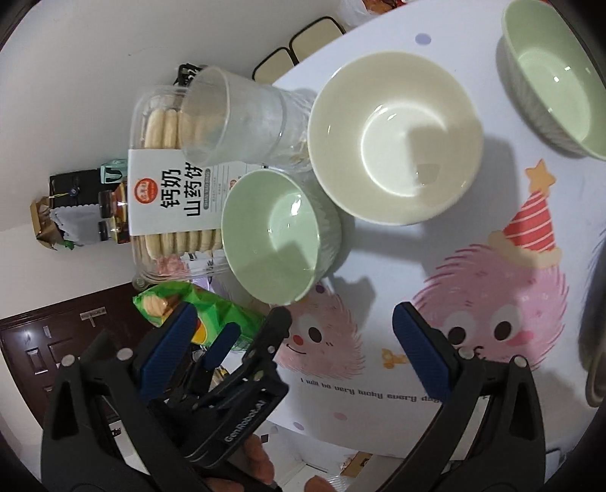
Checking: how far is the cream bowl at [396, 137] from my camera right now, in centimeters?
Around 16.5 cm.
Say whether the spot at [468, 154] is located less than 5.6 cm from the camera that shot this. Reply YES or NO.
NO.
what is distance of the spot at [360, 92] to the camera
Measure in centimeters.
Around 14.2 cm.
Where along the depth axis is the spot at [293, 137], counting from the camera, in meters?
Around 0.173 m.
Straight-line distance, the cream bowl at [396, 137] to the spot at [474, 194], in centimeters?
Around 7.8 cm.
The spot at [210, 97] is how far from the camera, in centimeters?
Around 14.6 cm.
